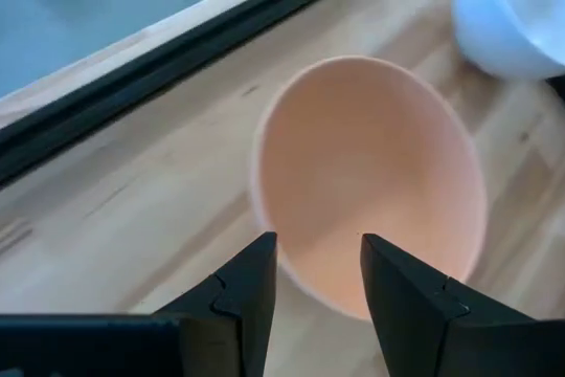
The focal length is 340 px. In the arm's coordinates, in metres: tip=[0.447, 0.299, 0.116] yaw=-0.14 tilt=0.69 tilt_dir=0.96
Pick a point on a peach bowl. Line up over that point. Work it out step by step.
Peach bowl: pixel (367, 168)
Where the gripper would land: (243, 265)
Offset right in the picture: about 0.088 m
Offset up in the picture: about 0.072 m
Picture right, in the arm's axes = (cos(yaw), sin(yaw)) = (cos(-0.14), sin(-0.14)) = (0.990, -0.140)
Picture up, in the arm's axes = (-sin(yaw), cos(yaw)) = (0.140, 0.990)
Move = offset right * picture right + offset up * picture up = 0.088 * (0.990, -0.140) + 0.072 * (0.140, 0.990) = (0.097, 0.059) m
Goal = tip + move = (0.447, 0.299) + (0.097, 0.059) = (0.544, 0.358) m
Distance to move = sqrt(0.097^2 + 0.059^2) = 0.114 m
Already lined up (within 0.02 m)? 0.114 >= 0.02, so no
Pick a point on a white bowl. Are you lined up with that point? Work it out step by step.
White bowl: pixel (518, 47)
Where the gripper would land: (243, 265)
Offset right in the picture: about 0.212 m
Offset up in the picture: about 0.175 m
Picture right, in the arm's axes = (cos(yaw), sin(yaw)) = (cos(-0.14), sin(-0.14)) = (0.990, -0.140)
Picture up, in the arm's axes = (-sin(yaw), cos(yaw)) = (0.140, 0.990)
Move = offset right * picture right + offset up * picture up = 0.212 * (0.990, -0.140) + 0.175 * (0.140, 0.990) = (0.234, 0.144) m
Goal = tip + move = (0.447, 0.299) + (0.234, 0.144) = (0.681, 0.443) m
Distance to move = sqrt(0.234^2 + 0.144^2) = 0.275 m
Lined up (within 0.02 m)? 0.275 >= 0.02, so no
